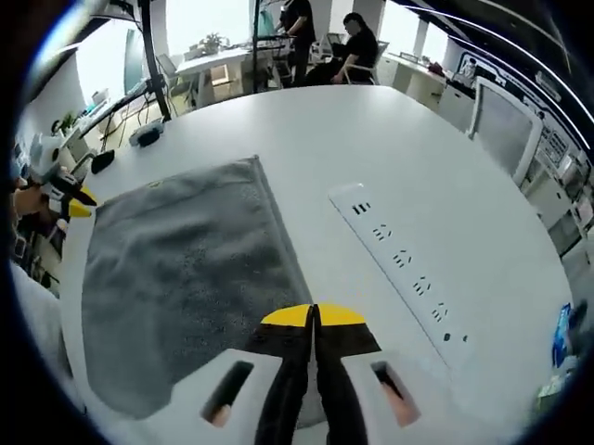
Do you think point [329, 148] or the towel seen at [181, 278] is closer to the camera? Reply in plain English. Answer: In the comparison between point [329, 148] and the towel seen at [181, 278], the closer to the camera is the towel seen at [181, 278].
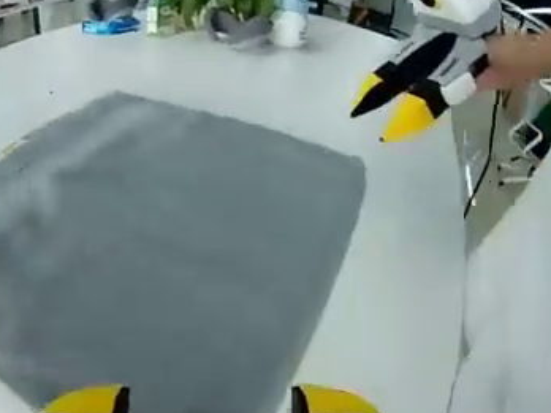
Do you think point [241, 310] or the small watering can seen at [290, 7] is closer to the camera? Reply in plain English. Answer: In the comparison between point [241, 310] and the small watering can seen at [290, 7], the closer to the camera is point [241, 310].
